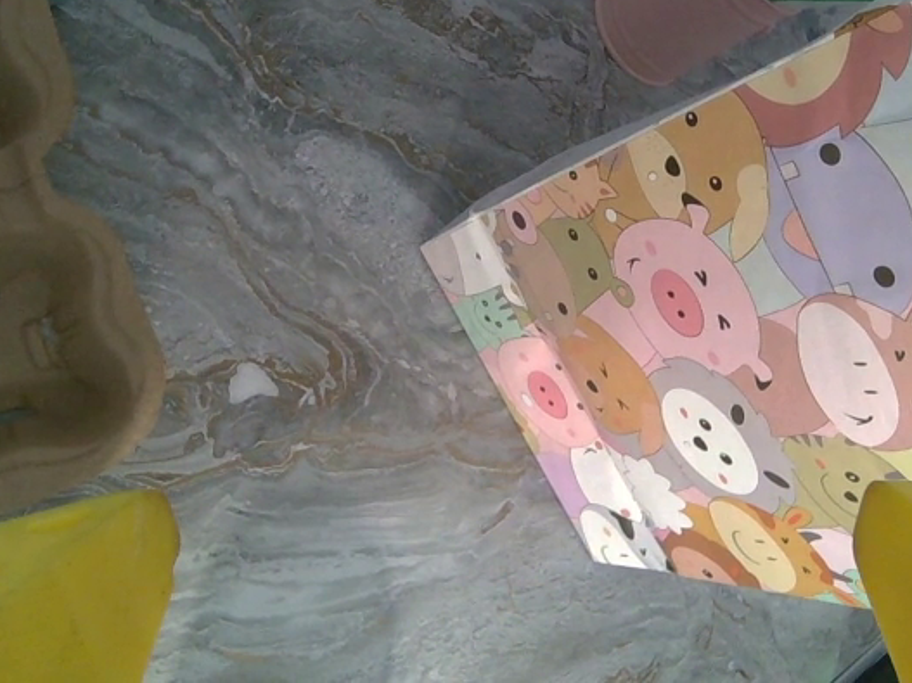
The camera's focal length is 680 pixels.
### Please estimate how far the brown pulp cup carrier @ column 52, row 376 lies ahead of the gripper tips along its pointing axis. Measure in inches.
Close to 5.8 inches.

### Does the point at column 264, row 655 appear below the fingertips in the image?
Yes.

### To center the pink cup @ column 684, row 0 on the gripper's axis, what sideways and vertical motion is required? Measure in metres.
In the end effector's frame, pointing the fingers straight at the pink cup @ column 684, row 0 calls for a shift of 0.113 metres to the right and 0.039 metres up.

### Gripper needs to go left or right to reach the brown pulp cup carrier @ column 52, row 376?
Hmm, left.

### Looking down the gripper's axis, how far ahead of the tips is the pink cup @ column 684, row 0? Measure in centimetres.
About 40.7 centimetres.

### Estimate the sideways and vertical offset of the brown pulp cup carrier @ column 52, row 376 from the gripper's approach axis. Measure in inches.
The gripper should go 7.0 inches to the left and 3.1 inches down.

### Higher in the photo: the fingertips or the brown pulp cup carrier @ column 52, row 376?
The brown pulp cup carrier @ column 52, row 376 is higher in the photo.

